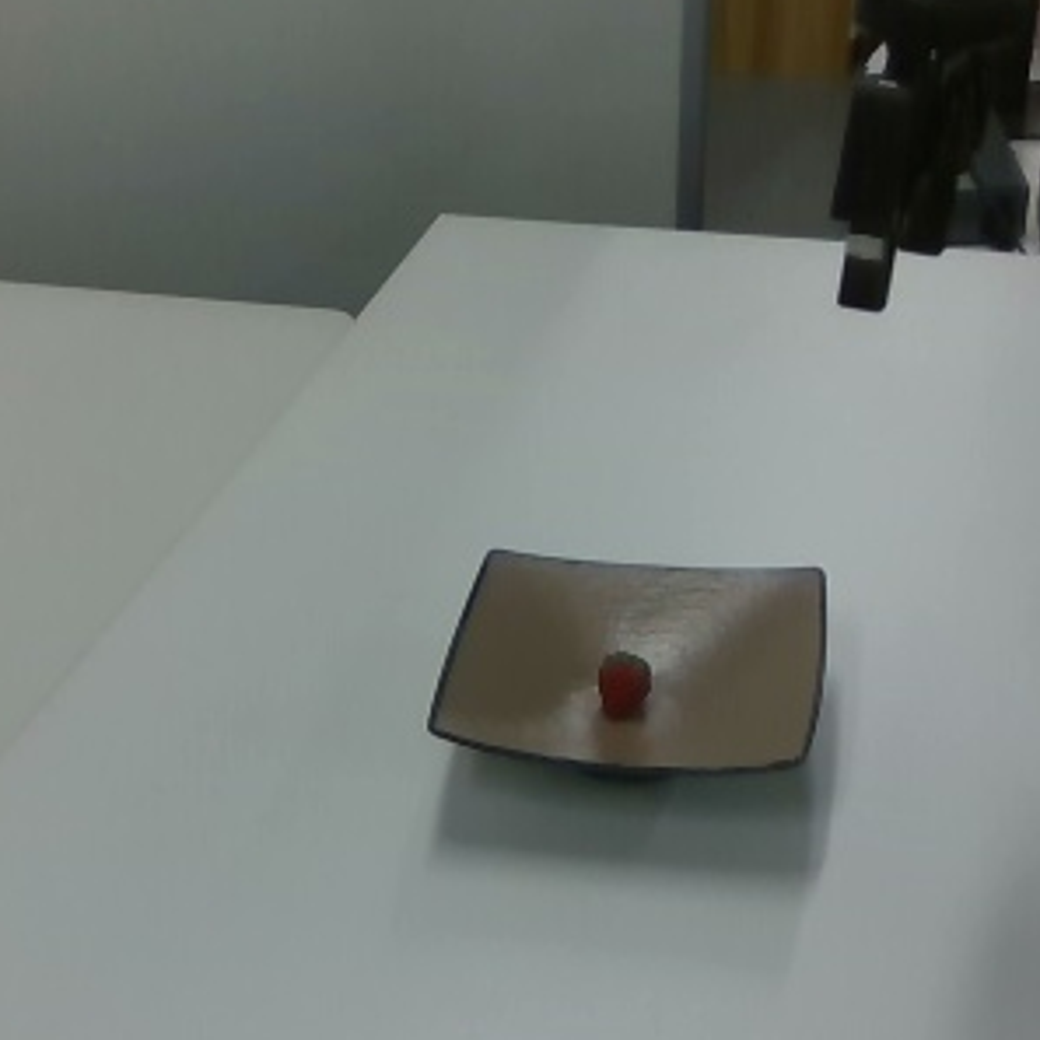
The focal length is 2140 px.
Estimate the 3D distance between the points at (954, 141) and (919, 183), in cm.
7.0
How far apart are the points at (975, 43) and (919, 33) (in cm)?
2.4
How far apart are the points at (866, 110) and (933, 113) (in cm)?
4.8
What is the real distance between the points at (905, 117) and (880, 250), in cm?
6.4
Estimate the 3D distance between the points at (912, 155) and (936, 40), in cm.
5.4
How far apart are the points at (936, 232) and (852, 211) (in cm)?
12.4
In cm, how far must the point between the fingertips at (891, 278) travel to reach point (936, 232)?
4.6
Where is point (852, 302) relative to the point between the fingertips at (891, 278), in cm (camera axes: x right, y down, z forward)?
-2.7, 2.0, -3.6
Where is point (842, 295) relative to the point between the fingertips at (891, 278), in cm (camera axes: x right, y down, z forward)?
-3.2, 1.6, -3.5
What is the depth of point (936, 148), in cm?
94.9
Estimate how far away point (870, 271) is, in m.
0.96
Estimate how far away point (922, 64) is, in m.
0.93
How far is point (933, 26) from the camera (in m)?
0.92
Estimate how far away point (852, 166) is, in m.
0.93
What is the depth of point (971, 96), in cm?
96.7
